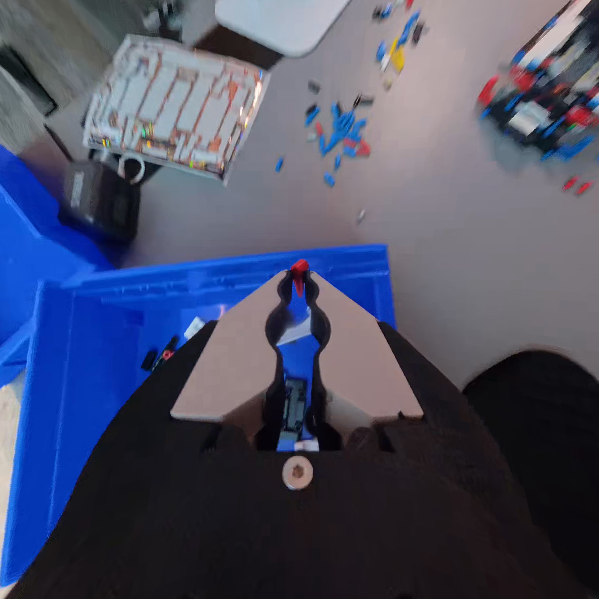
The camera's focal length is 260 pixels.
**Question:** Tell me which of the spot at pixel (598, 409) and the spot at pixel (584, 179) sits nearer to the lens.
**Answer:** The spot at pixel (598, 409), I think.

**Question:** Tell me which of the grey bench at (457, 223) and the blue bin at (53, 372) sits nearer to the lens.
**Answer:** The blue bin, I think.

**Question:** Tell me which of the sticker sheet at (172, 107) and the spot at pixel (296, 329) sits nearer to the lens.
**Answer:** The spot at pixel (296, 329), I think.

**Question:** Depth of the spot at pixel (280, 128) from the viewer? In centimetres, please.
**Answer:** About 32.4 cm from the camera.

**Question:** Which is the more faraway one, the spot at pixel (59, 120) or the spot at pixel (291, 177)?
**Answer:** The spot at pixel (59, 120).

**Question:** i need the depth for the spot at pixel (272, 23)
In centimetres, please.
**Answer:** Estimated at 34.3 cm.

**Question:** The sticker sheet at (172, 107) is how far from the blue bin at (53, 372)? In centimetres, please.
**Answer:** Somewhere around 32.2 cm.

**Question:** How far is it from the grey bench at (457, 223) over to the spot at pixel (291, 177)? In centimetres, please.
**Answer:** About 19.7 cm, straight-line.

